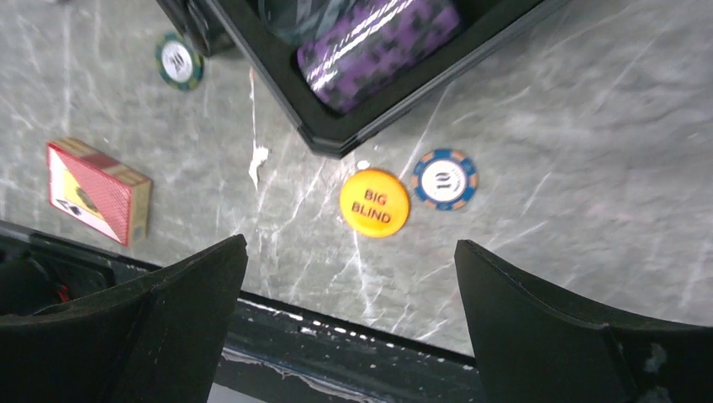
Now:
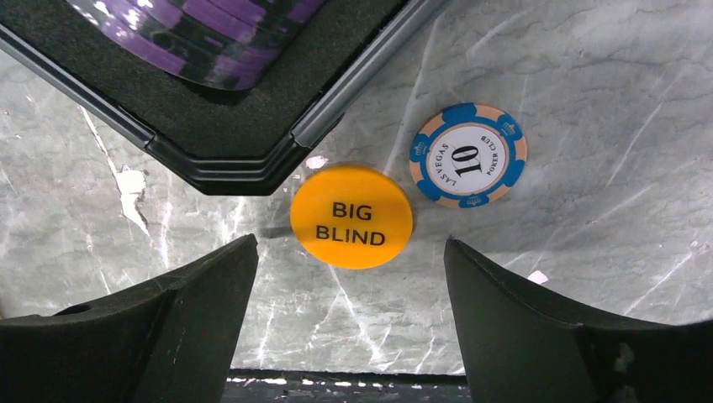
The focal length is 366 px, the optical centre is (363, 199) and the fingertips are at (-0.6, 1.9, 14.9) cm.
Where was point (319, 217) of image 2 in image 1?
[356, 197]
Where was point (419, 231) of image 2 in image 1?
[411, 220]
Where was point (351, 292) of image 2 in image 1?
[362, 254]
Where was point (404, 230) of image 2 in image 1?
[402, 216]
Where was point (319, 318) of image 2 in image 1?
[338, 270]
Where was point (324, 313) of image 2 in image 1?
[342, 267]
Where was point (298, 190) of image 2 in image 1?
[349, 179]
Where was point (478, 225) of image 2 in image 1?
[446, 224]
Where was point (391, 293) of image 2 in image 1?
[387, 261]
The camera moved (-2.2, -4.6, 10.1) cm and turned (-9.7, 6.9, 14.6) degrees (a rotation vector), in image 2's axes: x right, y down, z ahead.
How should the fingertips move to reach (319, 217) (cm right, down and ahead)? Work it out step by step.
Match in image 1: (356, 197)
Lens distortion: small
With the camera's turn undone = (356, 197) rotated by (9.7, -6.9, -14.6) degrees = (303, 142)
Shift in y = 142 - 217 = -75 px
Pixels from centre = 142 - 199 = -57 px
Depth = (focal length * move down - pixels from centre * move ahead) / shift = (366 * (-4.6) - (-57) * 10.1) / (-75) = (-1683.6 - (-575.7)) / (-75) = -1107.9 / (-75) = 14.8 cm
Right of the camera = (x - centre x) * depth / focal length = (319 - 363) * 14.8 / 366 = -1.8 cm
Down from the camera = (y - centre y) * depth / focal length = (217 - 199) * 14.8 / 366 = 0.7 cm
From the fingertips = (right, down, depth) - fingertips = (-1.8, 0.7, 14.8) - (-0.6, 1.9, 14.9) = (-1.2, -1.2, -0.1) cm
Between the fingers? maybe
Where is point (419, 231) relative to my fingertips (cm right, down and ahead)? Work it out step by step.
Match in image 1: (411, 220)
Lens distortion: small
With the camera's turn undone = (411, 220) rotated by (9.7, -6.9, -14.6) degrees = (363, 151)
Shift in y = 151 - 231 = -80 px
Pixels from centre = 151 - 199 = -48 px
Depth = (focal length * move down - pixels from centre * move ahead) / shift = (366 * (-4.6) - (-48) * 10.1) / (-80) = (-1683.6 - (-484.8)) / (-80) = -1198.8 / (-80) = 15.0 cm
Right of the camera = (x - centre x) * depth / focal length = (419 - 363) * 15.0 / 366 = 2.3 cm
Down from the camera = (y - centre y) * depth / focal length = (231 - 199) * 15.0 / 366 = 1.3 cm
From the fingertips = (right, down, depth) - fingertips = (2.3, 1.3, 15.0) - (-0.6, 1.9, 14.9) = (2.9, -0.6, 0.1) cm
Between the fingers? maybe
